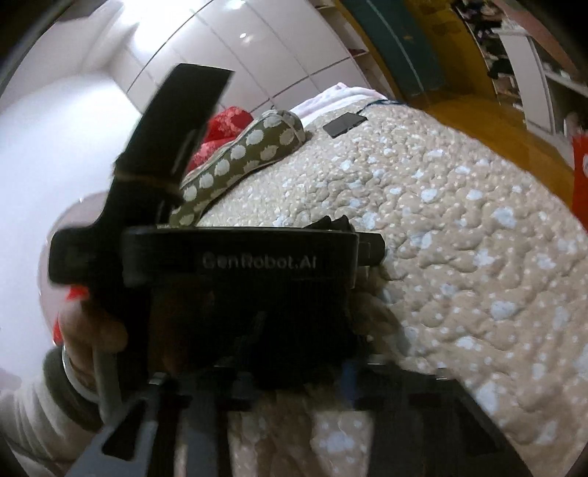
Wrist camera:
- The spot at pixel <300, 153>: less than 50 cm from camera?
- Yep
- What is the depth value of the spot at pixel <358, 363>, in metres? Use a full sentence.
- The distance between the lens and the spot at pixel <358, 363> is 0.076 m.
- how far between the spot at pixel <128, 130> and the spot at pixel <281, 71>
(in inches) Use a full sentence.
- The distance of the spot at pixel <128, 130> from the spot at pixel <281, 71> is about 65.1 in.
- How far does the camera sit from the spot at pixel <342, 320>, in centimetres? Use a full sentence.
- From where the picture was taken, the spot at pixel <342, 320> is about 9.1 cm away.
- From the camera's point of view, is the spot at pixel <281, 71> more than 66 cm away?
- Yep
